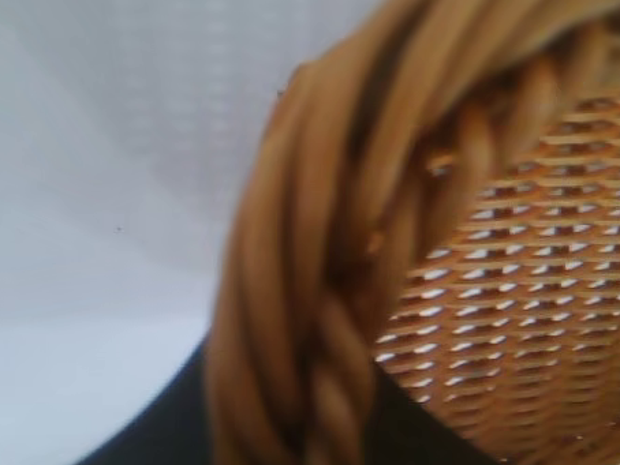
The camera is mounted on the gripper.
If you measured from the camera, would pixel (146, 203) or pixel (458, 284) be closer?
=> The closer one is pixel (458, 284).
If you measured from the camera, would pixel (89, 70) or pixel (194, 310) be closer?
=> The closer one is pixel (89, 70).
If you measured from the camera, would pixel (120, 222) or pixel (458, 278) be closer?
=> The closer one is pixel (458, 278).
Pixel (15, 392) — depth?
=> About 22.0 cm.
